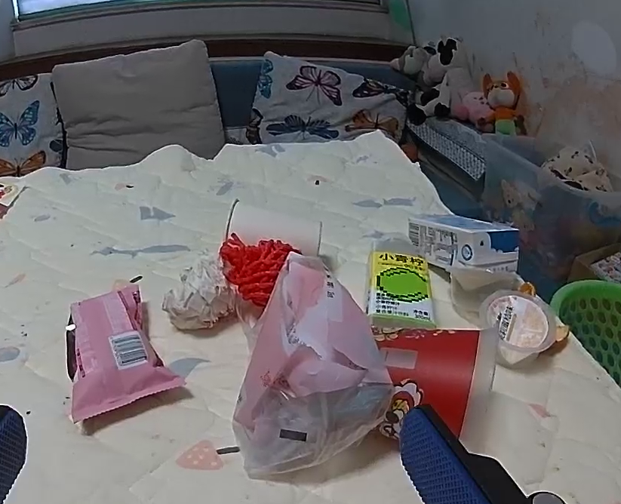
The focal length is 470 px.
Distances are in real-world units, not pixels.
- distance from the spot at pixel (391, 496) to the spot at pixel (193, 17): 2.4 m
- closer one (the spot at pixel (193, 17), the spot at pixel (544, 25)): the spot at pixel (544, 25)
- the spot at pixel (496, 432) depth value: 0.3 m
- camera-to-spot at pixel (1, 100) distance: 1.4 m
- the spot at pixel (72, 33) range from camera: 2.0 m
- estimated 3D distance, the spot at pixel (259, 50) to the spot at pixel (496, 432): 2.0 m
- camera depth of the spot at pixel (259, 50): 2.0 m
